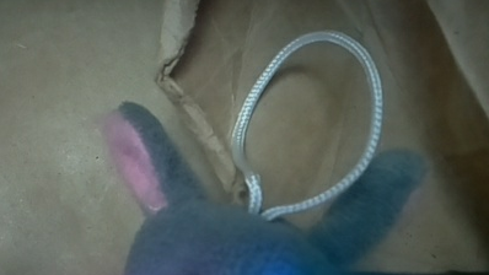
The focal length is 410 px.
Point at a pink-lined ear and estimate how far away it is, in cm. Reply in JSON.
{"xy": [130, 155], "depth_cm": 9.3}
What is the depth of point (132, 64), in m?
0.097
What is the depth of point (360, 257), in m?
0.091
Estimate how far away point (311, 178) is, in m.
0.092
